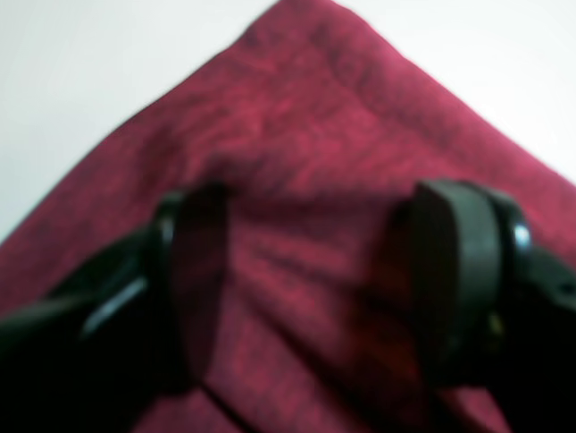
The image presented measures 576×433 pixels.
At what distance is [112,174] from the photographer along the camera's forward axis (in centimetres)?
13.1

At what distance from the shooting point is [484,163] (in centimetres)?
13.4

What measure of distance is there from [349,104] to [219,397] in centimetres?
9.0

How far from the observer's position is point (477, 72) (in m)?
0.148

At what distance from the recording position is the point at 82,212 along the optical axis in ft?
0.414

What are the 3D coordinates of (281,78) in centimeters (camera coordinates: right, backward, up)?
(-0.1, -15.0, 4.2)

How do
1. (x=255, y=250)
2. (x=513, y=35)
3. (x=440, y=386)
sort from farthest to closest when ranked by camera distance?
(x=513, y=35) > (x=255, y=250) > (x=440, y=386)

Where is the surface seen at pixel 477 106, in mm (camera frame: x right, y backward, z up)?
(56, -142, 32)

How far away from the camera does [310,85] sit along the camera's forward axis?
0.149 meters

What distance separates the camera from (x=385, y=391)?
101 mm

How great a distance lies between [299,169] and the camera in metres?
0.122

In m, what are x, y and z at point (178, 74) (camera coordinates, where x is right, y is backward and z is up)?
(-0.032, -0.147, 0.041)

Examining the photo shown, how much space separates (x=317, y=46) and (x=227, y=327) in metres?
0.092

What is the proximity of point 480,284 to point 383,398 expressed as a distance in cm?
3.6

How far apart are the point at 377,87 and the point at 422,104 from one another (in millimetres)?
15

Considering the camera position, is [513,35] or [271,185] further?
[513,35]

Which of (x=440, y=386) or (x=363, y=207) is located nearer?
(x=440, y=386)

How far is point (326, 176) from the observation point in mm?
121

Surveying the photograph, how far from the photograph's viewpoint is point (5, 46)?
0.490ft

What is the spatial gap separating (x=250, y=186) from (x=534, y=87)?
0.094 metres

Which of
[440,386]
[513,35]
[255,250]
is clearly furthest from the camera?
[513,35]

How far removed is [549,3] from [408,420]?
14.5 cm
